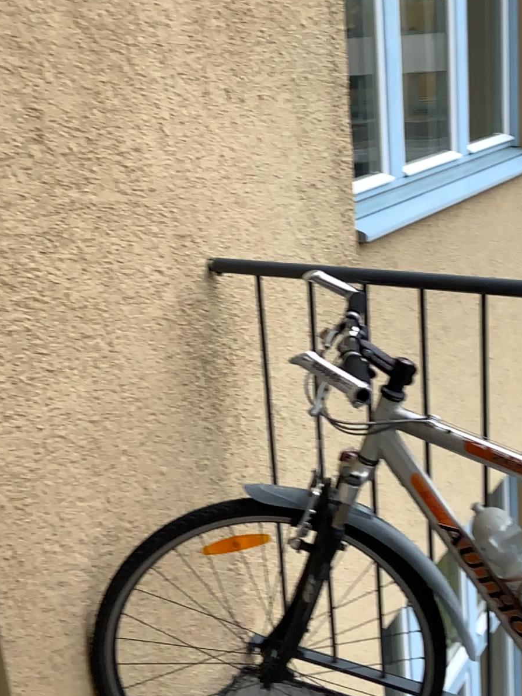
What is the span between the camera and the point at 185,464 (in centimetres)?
208

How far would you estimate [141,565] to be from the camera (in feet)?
6.05

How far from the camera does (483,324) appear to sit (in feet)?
8.39

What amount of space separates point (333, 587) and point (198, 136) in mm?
1515

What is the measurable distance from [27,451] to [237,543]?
1.39ft

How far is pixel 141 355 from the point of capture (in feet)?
6.29

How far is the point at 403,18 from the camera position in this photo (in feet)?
10.5

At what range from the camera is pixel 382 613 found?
3010mm

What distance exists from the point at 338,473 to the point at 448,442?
24 cm

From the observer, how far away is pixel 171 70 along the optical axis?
1898 mm

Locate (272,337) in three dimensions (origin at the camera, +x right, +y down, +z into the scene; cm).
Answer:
(3, -3, 242)

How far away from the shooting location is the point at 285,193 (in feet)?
7.59

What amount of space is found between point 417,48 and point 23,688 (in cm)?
251

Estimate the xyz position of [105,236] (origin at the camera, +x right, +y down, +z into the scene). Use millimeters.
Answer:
(-294, -212, 1793)

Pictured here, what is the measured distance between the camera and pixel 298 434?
243 cm

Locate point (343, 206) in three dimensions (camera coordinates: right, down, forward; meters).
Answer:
(0.23, -0.39, 2.57)
